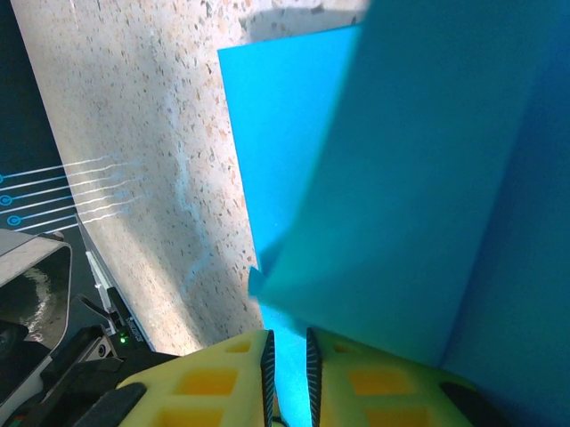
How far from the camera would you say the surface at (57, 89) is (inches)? roughly 14in
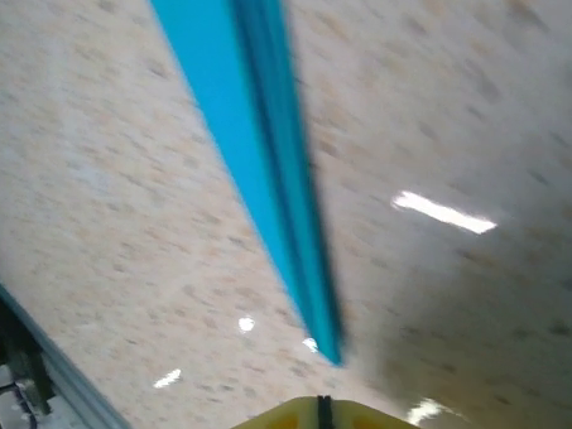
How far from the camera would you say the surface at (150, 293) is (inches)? roughly 7in
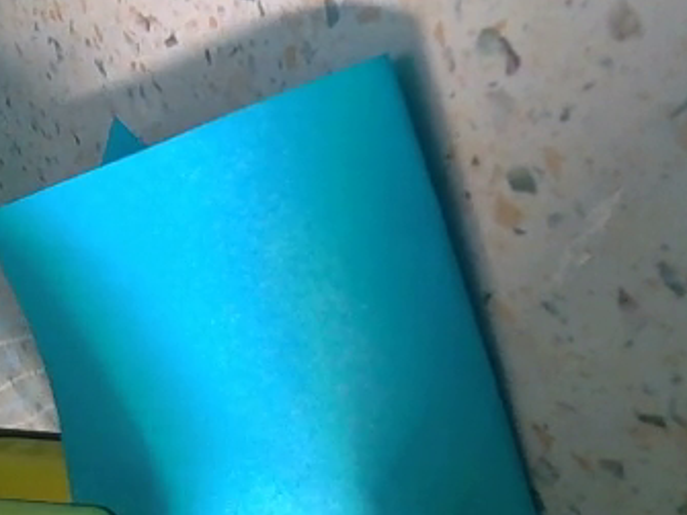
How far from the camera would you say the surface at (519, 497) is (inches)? roughly 3in
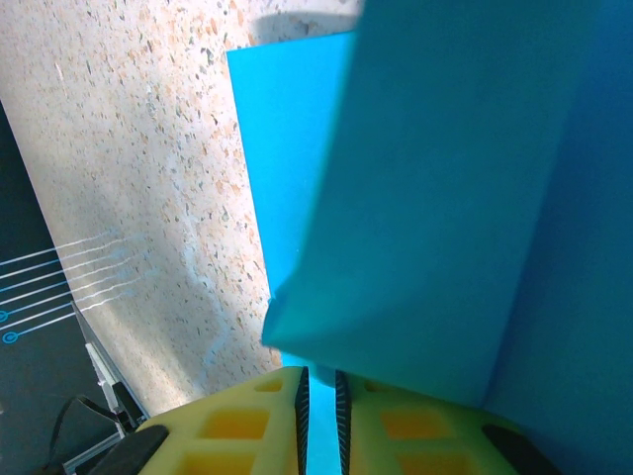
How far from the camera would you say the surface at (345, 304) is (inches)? roughly 3in
